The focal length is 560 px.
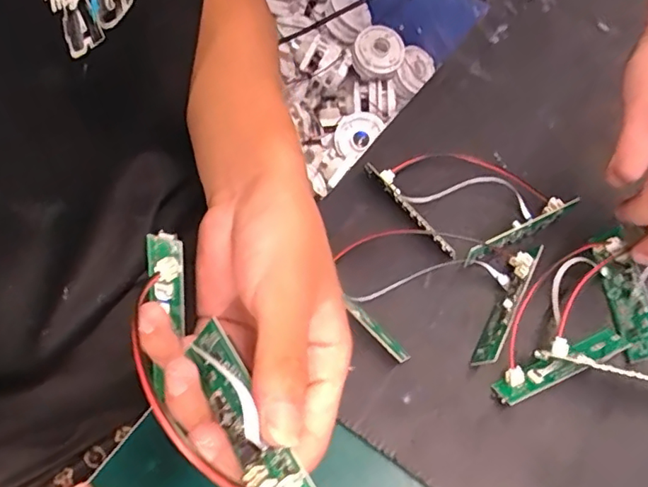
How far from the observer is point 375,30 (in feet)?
2.52

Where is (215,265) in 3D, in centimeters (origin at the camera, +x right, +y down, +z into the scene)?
(-5.1, 1.0, 26.1)

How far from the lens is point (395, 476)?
29.4cm

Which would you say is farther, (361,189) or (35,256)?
(361,189)

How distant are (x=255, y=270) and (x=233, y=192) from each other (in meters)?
0.06

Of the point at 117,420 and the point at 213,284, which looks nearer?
the point at 213,284

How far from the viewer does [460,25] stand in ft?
2.58

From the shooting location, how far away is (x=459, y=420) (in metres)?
0.30

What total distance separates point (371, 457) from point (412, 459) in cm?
2.2

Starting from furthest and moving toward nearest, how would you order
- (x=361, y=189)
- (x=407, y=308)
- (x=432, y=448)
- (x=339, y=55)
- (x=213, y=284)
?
(x=339, y=55) → (x=361, y=189) → (x=407, y=308) → (x=432, y=448) → (x=213, y=284)

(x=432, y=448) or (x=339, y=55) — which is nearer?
(x=432, y=448)

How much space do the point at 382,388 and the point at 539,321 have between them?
4.02 inches

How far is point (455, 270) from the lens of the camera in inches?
13.71

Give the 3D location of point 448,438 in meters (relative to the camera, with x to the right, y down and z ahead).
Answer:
(0.067, 0.104, 0.296)

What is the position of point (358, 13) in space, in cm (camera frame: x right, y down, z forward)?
(5.0, -33.2, 80.2)

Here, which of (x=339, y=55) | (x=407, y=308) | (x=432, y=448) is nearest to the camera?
(x=432, y=448)

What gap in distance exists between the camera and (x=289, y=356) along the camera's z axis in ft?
0.66

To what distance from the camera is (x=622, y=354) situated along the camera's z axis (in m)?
0.32

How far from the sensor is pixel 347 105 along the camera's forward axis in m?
0.80

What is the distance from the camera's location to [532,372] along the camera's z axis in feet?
1.01

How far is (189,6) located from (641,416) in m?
0.34

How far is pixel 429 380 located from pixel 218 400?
0.14 metres

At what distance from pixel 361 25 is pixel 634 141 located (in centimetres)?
58.4
